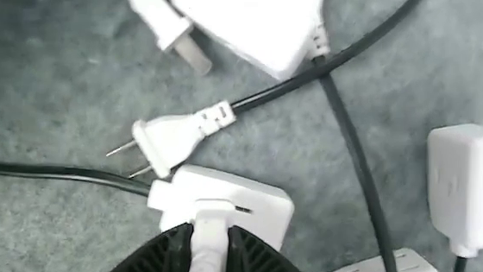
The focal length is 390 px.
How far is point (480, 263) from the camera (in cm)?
18.9
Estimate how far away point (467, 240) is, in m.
0.161
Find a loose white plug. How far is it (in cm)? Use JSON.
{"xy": [170, 139], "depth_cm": 15.8}
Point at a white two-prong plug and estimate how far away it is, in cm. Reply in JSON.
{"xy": [209, 224], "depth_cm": 13.4}
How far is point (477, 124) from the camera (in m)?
0.174
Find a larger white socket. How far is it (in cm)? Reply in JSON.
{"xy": [251, 6], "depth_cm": 13.2}
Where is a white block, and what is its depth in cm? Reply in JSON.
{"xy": [468, 183], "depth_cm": 15.4}
